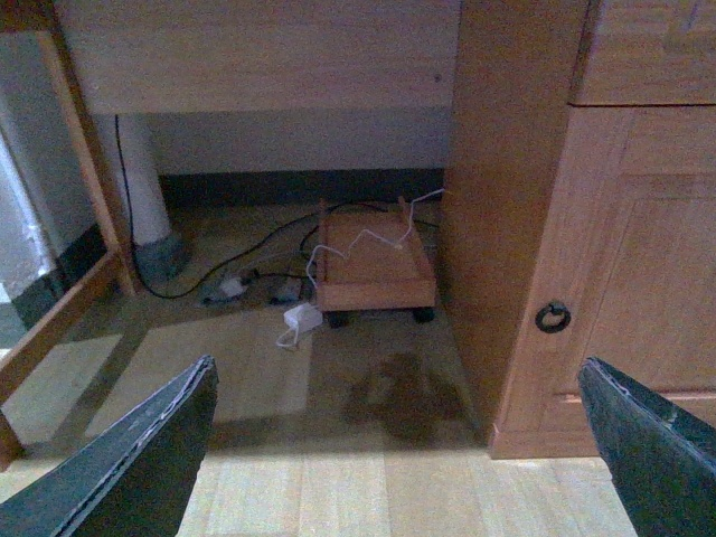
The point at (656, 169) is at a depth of 437 millimetres.
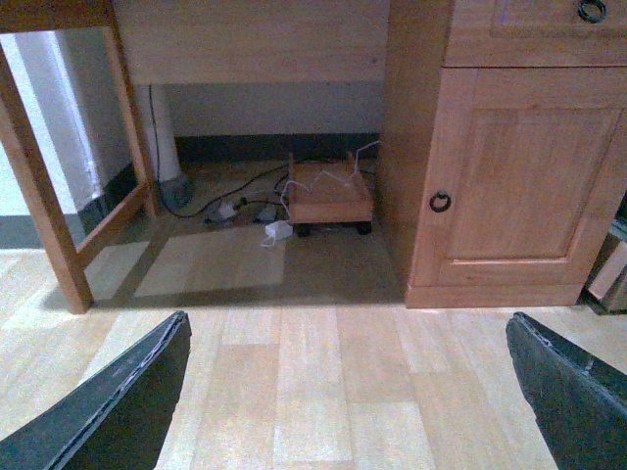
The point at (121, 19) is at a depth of 1060 millimetres.
